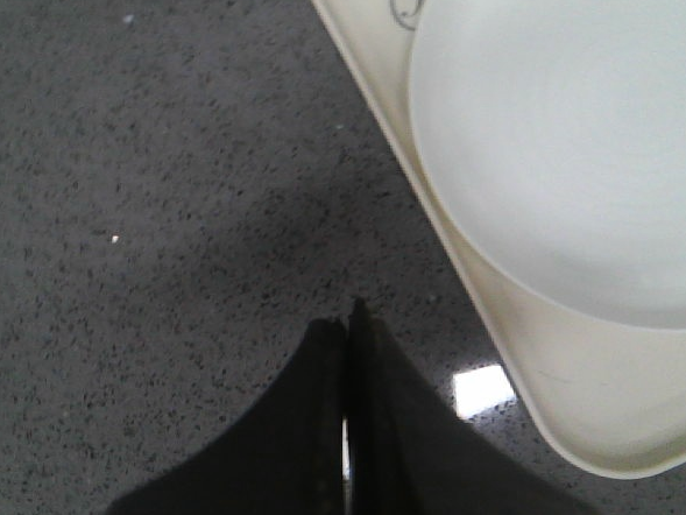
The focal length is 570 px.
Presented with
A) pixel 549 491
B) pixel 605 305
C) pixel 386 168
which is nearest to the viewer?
pixel 549 491

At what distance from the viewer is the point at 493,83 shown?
9.34 inches

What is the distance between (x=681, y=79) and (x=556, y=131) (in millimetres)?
53

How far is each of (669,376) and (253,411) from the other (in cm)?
20.1

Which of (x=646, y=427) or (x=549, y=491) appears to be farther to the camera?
(x=646, y=427)

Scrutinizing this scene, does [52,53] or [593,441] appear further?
[52,53]

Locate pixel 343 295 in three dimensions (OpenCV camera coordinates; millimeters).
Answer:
(0, 16, 244)

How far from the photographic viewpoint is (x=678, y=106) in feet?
0.748

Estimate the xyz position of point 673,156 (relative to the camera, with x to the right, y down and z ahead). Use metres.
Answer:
(0.133, -0.040, 0.227)

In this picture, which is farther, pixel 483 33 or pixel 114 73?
pixel 114 73

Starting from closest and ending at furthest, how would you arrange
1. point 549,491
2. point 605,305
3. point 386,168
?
point 549,491, point 605,305, point 386,168

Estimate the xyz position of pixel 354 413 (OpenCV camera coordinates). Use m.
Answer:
(0.002, 0.028, 0.103)

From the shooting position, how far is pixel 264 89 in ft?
0.826

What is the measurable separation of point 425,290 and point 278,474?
17.9 centimetres

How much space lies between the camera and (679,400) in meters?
0.225

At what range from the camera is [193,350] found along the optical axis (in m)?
0.250

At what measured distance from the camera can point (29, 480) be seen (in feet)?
0.837

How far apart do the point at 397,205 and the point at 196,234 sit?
0.089 metres

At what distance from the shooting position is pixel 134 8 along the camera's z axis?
0.261m

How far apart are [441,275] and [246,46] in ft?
0.439

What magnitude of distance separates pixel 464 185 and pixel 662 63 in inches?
3.70

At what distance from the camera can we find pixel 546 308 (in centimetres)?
23.2

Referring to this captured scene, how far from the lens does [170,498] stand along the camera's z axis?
0.200 feet
